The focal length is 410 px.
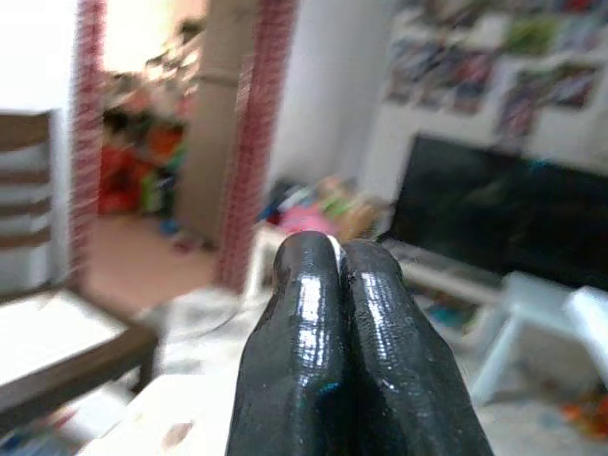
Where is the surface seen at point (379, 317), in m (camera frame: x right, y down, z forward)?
(0.012, 0.015, 0.066)

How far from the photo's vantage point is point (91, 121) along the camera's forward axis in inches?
45.85

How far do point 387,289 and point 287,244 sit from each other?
2.9 centimetres

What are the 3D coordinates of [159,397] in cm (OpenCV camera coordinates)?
(-13.4, 15.7, 37.7)

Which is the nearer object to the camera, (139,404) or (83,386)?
(139,404)

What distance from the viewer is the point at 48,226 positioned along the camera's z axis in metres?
1.061

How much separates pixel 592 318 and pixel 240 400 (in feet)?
3.167

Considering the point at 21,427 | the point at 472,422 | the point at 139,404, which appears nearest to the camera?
the point at 472,422

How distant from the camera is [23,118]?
99.0 cm

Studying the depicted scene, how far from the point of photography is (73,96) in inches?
43.60

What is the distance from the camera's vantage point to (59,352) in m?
0.838

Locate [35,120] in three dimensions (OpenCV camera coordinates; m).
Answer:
(-0.655, -0.262, 1.001)

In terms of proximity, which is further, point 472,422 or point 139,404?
point 139,404

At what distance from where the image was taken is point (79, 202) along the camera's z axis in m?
1.191

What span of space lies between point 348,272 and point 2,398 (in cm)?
89.5

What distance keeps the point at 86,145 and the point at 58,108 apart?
12.3 centimetres

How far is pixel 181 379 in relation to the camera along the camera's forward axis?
40.3cm

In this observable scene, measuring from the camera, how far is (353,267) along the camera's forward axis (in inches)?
3.21

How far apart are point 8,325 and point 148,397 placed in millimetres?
699

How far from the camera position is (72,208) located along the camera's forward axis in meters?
1.174

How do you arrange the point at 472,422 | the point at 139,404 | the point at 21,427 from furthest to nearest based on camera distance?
the point at 21,427, the point at 139,404, the point at 472,422

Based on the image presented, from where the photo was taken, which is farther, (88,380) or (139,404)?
(88,380)
